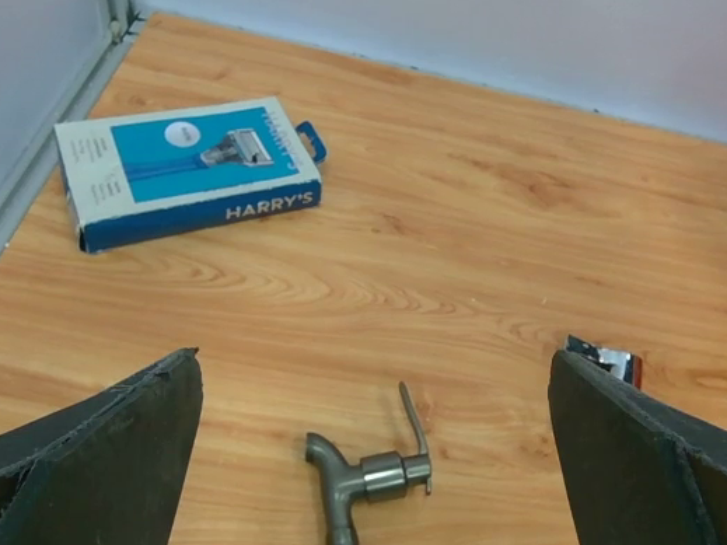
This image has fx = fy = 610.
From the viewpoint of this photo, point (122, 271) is 0.456 m away.
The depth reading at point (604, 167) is 0.645 m.
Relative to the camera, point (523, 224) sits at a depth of 0.565 m.
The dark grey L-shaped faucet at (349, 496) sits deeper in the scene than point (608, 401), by 0.250 m.
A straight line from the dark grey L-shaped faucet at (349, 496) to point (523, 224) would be 0.314 m long.
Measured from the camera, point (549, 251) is 0.550 m away.
